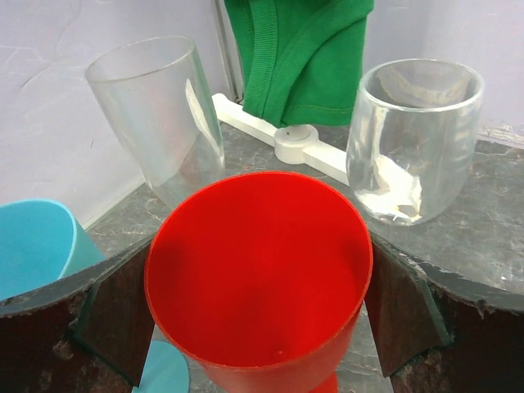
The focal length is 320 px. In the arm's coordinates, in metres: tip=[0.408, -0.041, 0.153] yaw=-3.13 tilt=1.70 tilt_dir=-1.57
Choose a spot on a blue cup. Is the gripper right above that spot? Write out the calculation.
Blue cup: pixel (46, 246)
Going straight down, the gripper lands at: (261, 237)
Offset right in the image ≈ -0.119 m
Offset up in the image ≈ 0.013 m, ignoring height (the point only appears below the landing spot because of the viewpoint)
Image right, in the arm's axes = (cos(yaw), sin(yaw)) = (cos(-3.13), sin(-3.13)) = (-1.000, -0.012)
Image up, in the arm's axes = (-sin(yaw), cos(yaw)) = (0.012, -1.000)
Move = offset right * image right + offset up * image up = -0.119 * (-1.000, -0.012) + 0.013 * (0.012, -1.000) = (0.119, -0.012) m
Goal = tip + move = (0.408, -0.041) + (0.119, -0.012) = (0.527, -0.053) m
Length of the move = sqrt(0.119^2 + (-0.012)^2) = 0.120 m
Lined up (within 0.02 m)? 0.120 >= 0.02, so no
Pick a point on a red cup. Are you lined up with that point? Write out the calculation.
Red cup: pixel (259, 265)
Going straight down, the gripper lands at: (261, 237)
Offset right in the image ≈ -0.003 m
Offset up in the image ≈ -0.005 m
Image right, in the arm's axes = (cos(yaw), sin(yaw)) = (cos(-3.13), sin(-3.13)) = (-1.000, -0.012)
Image up, in the arm's axes = (-sin(yaw), cos(yaw)) = (0.012, -1.000)
Move = offset right * image right + offset up * image up = -0.003 * (-1.000, -0.012) + (-0.005) * (0.012, -1.000) = (0.003, 0.005) m
Goal = tip + move = (0.408, -0.041) + (0.003, 0.005) = (0.411, -0.036) m
Length of the move = sqrt(0.003^2 + 0.005^2) = 0.006 m
Lined up (within 0.02 m)? 0.006 < 0.02, so yes
